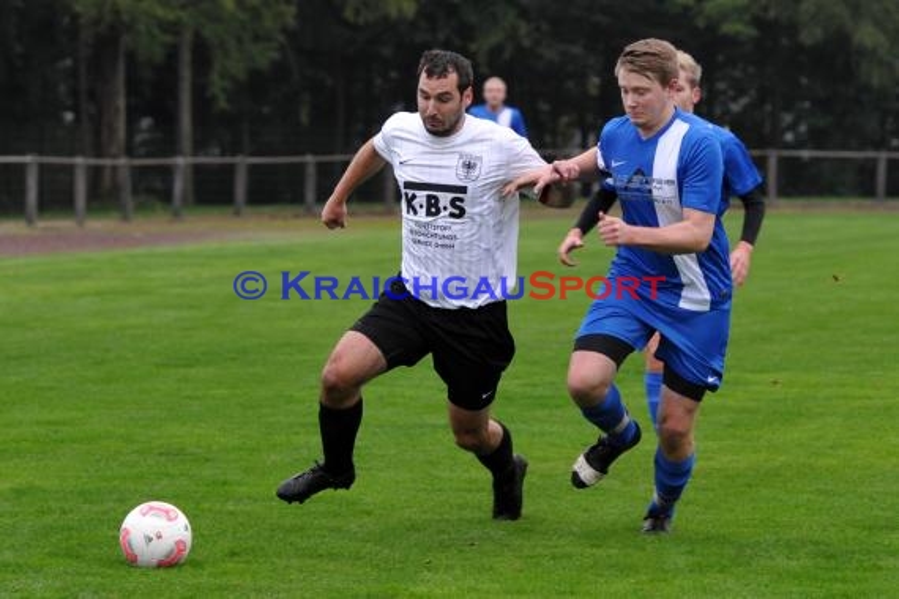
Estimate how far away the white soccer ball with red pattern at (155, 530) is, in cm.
1310.2
